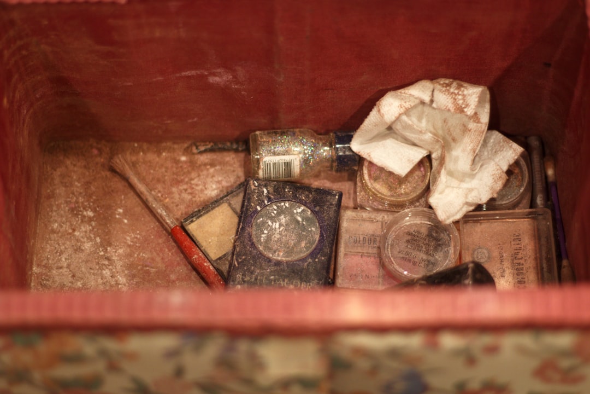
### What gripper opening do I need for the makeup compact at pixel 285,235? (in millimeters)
59 mm

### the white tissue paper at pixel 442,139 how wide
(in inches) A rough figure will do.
3 in

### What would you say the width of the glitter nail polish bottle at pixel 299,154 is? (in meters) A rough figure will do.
0.03 m

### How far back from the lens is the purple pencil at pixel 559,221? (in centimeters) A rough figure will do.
51 cm

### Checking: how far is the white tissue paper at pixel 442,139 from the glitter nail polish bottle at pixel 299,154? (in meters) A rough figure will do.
0.08 m

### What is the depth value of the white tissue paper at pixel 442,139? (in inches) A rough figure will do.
21 in

